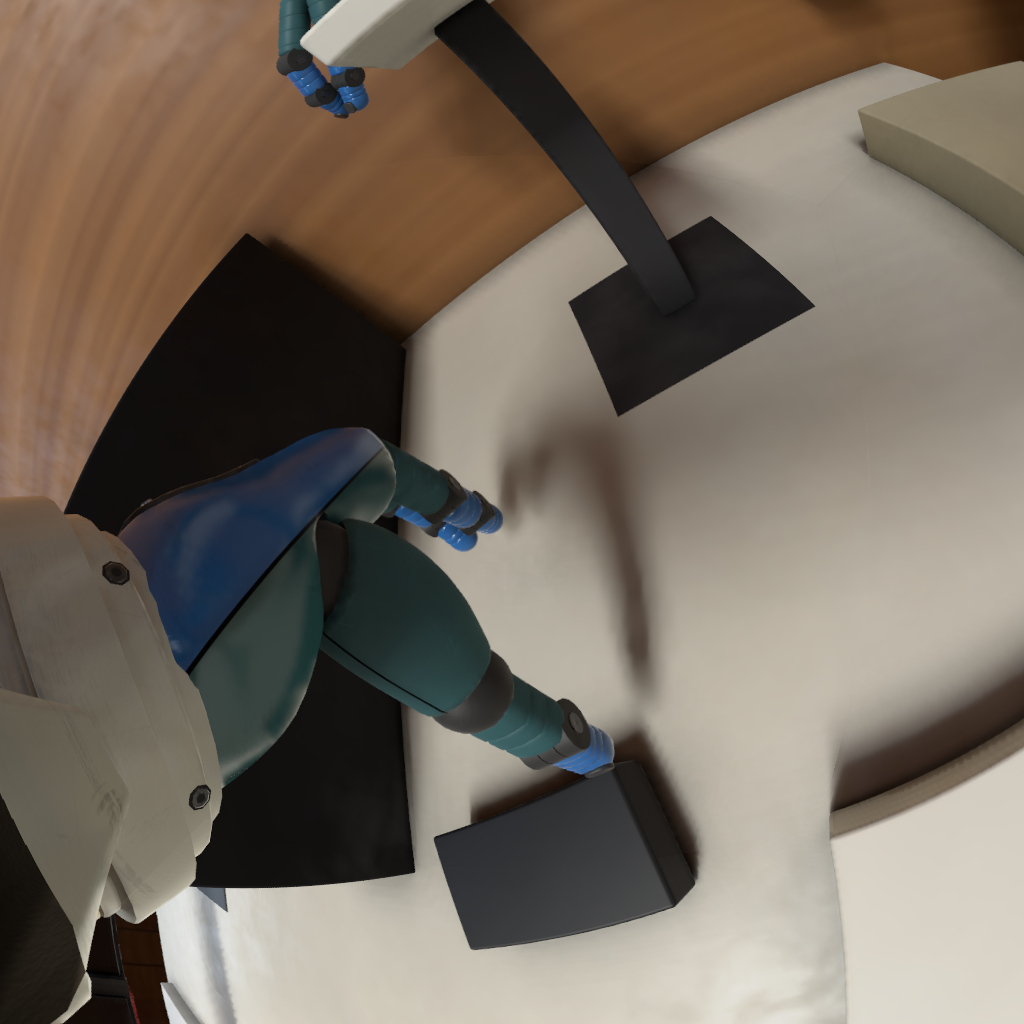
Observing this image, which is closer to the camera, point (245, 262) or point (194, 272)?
point (245, 262)

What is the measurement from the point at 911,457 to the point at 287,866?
1.054 ft

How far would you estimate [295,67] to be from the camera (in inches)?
5.44

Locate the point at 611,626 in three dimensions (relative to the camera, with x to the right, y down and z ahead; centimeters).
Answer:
(4.4, 5.0, 19.2)

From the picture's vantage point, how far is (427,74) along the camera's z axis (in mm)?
240

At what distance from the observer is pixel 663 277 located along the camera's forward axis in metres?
0.219

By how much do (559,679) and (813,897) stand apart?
14.6 centimetres

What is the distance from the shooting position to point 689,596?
175 mm

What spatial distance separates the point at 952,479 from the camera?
4.57 inches

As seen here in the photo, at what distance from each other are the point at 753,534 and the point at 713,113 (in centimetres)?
40.1

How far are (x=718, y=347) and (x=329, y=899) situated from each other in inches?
17.02

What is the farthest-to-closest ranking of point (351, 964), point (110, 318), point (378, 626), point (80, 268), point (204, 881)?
point (110, 318) > point (80, 268) > point (351, 964) > point (204, 881) > point (378, 626)

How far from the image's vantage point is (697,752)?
0.146 m

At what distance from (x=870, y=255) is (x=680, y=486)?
177 millimetres

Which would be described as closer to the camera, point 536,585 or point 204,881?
point 204,881

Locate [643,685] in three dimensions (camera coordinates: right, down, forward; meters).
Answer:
(0.054, 0.071, 0.172)

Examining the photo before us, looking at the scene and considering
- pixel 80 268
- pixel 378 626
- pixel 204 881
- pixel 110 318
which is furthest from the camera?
pixel 110 318

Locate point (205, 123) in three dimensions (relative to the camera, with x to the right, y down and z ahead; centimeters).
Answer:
(-26.3, -33.4, 22.2)

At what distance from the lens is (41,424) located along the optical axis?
1.354 ft

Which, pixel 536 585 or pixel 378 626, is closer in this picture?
pixel 378 626

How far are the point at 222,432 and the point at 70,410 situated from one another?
501 mm

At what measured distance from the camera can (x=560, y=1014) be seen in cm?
11.3

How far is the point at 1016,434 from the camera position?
9.8 centimetres
